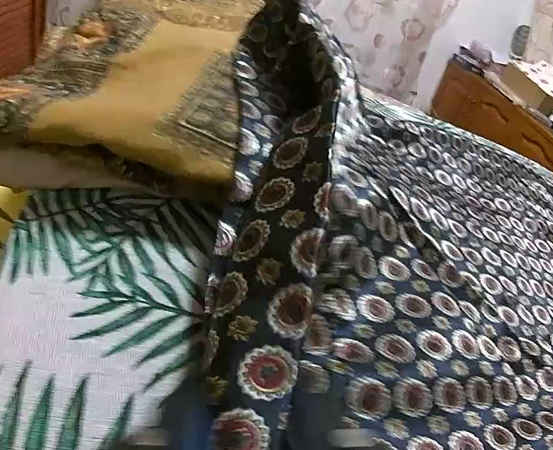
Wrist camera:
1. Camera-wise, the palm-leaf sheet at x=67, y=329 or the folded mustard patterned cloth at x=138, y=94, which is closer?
The palm-leaf sheet
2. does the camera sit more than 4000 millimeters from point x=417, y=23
No
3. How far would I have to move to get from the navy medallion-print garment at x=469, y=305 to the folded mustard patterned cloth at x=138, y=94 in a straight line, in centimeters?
Approximately 21.1 centimeters
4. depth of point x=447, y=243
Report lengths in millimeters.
Approximately 230 millimeters
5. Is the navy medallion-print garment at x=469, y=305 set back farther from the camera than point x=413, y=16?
No
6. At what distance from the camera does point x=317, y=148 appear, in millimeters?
Approximately 144 millimeters
